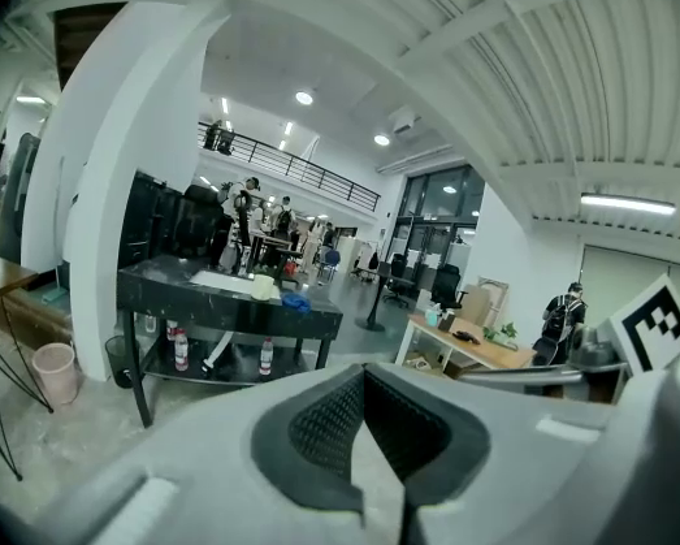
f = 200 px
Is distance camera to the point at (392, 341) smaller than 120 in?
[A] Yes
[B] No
A
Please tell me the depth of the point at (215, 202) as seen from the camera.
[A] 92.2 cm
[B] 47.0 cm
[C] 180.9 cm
C
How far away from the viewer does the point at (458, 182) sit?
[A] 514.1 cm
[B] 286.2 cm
A
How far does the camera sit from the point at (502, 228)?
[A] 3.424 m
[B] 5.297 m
A
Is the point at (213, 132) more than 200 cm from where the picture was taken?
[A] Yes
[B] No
A
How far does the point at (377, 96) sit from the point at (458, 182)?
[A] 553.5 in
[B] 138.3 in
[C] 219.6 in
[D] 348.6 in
B
